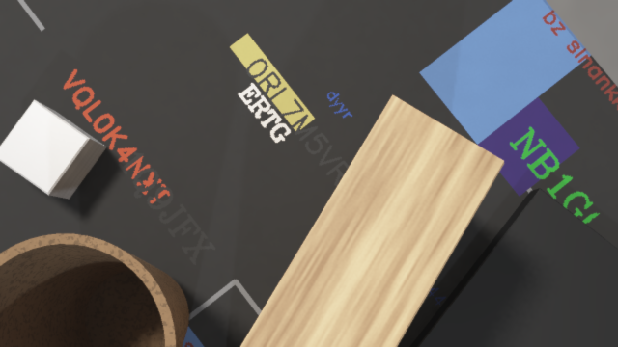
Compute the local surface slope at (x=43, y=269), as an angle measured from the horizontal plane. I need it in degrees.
83
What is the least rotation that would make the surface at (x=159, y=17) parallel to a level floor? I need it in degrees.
0
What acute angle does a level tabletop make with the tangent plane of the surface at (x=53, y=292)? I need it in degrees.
83
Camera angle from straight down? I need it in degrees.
6
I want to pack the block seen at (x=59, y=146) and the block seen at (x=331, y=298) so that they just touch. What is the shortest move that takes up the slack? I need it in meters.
0.096
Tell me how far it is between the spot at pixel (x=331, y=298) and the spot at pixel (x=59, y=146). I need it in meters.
0.145
